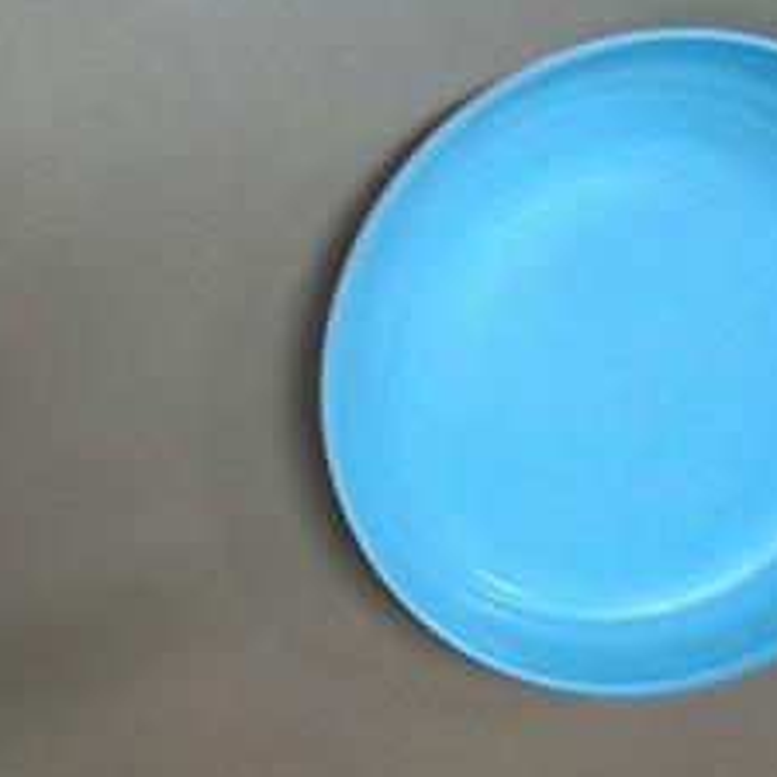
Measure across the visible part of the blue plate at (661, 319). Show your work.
Actual span ≈ 19.5 cm
Edges: (652, 32), (652, 688)
Span in pixels = 688 - 32 = 656 px
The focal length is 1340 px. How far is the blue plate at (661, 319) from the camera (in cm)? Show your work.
Distance from the camera = focal length * actual span / span in pixels = 1340 * 19.5 / 656 = 39.8 cm
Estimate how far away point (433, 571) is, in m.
0.409
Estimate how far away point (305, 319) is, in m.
0.398
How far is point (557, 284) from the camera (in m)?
0.398
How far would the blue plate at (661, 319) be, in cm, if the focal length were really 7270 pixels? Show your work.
Distance from the camera = focal length * actual span / span in pixels = 7270 * 19.5 / 656 = 216.1 cm
